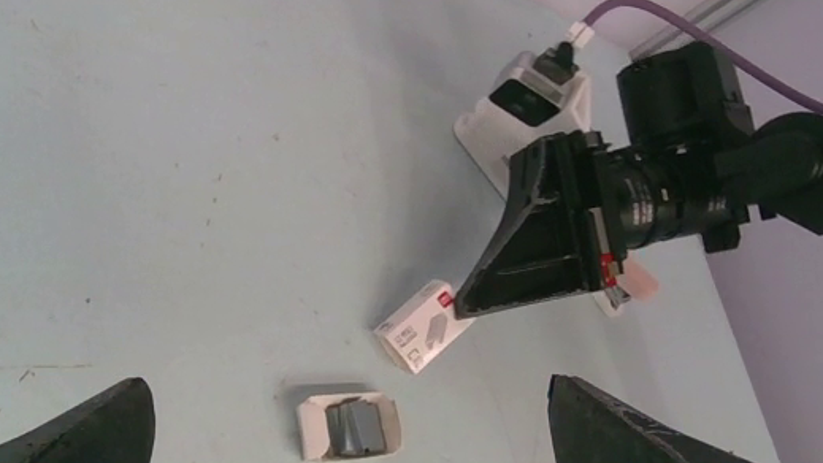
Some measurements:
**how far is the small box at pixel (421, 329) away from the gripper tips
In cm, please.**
26.6

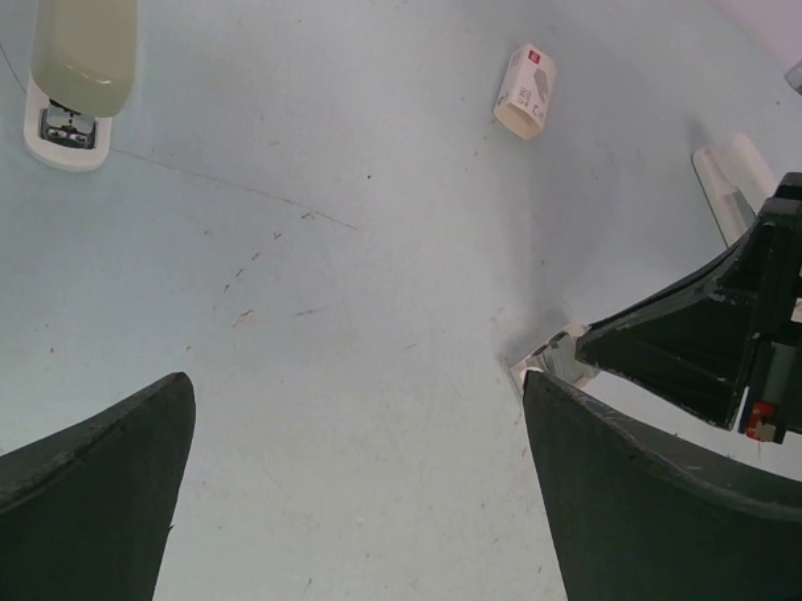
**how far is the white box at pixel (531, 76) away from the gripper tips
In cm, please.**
29.0

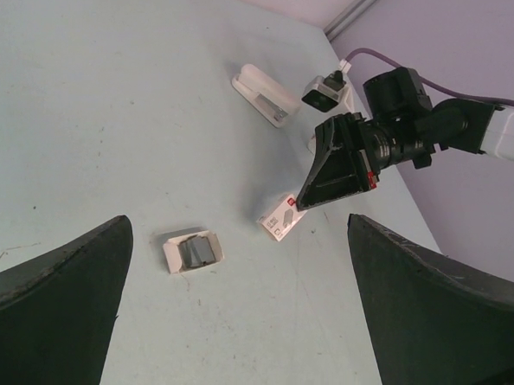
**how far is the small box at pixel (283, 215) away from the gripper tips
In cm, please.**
29.3

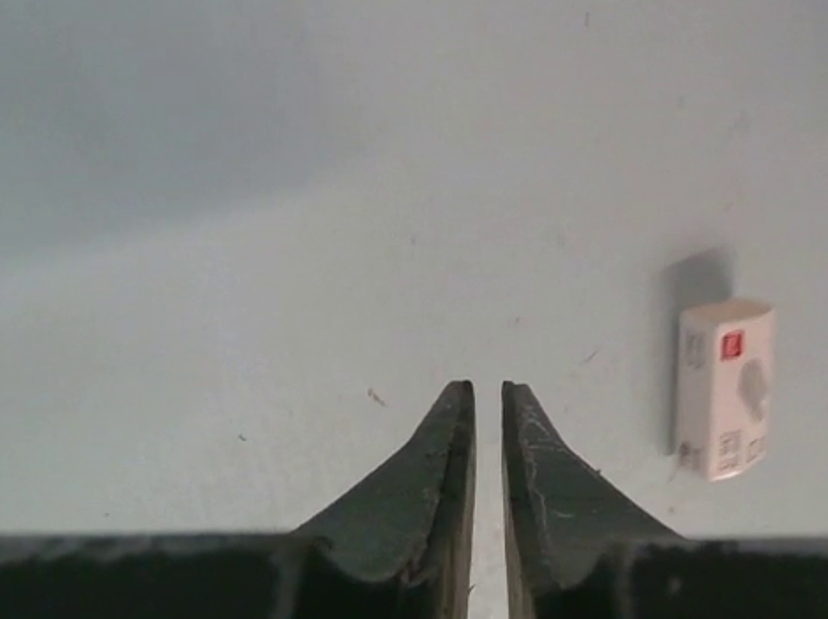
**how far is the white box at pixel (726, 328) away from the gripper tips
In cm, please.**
11.1

